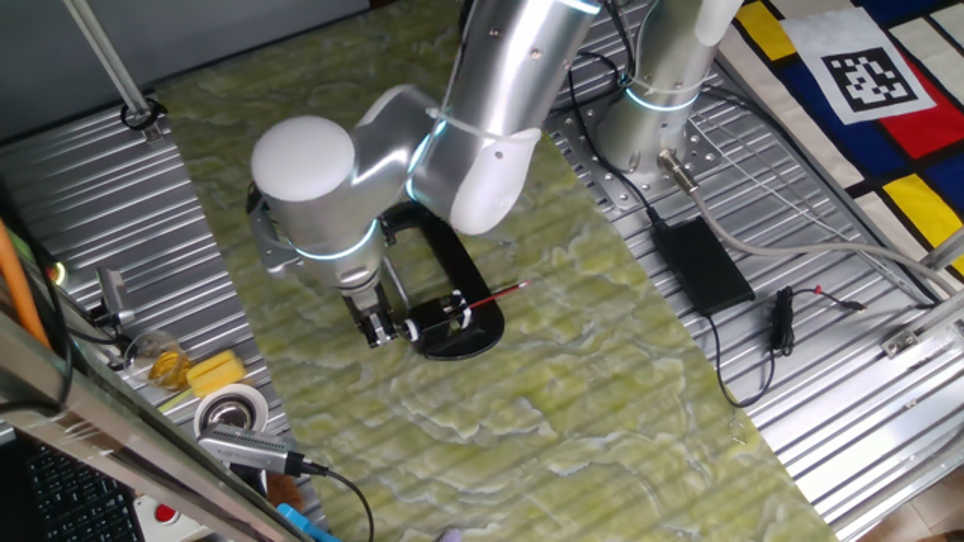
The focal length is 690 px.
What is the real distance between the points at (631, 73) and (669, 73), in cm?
6.9
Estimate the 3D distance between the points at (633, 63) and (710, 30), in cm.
14.1
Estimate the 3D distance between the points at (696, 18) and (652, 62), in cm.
10.8
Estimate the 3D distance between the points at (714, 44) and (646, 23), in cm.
10.1
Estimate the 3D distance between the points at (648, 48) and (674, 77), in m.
0.057
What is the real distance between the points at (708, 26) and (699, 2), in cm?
4.5
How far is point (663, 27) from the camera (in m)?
0.964
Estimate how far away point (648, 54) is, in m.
1.009
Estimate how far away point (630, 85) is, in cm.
108.0
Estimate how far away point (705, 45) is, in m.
0.966
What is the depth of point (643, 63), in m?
1.026
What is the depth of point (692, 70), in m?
1.006
